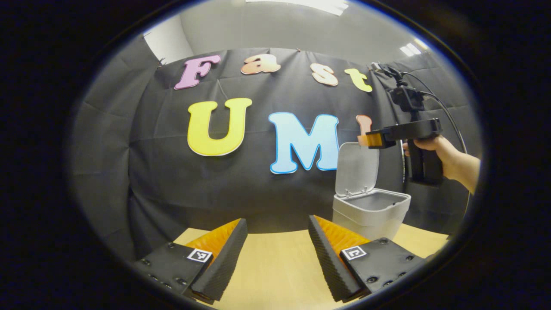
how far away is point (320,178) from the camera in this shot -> 71.5 centimeters
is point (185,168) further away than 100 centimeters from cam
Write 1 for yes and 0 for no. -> 0
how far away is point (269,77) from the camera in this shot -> 76.7 centimeters
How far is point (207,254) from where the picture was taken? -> 6.2 centimeters
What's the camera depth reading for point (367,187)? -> 48.9 centimeters
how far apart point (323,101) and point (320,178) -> 55.3 centimeters
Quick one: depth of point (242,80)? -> 74.6 centimeters
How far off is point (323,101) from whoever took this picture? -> 78.8 centimeters
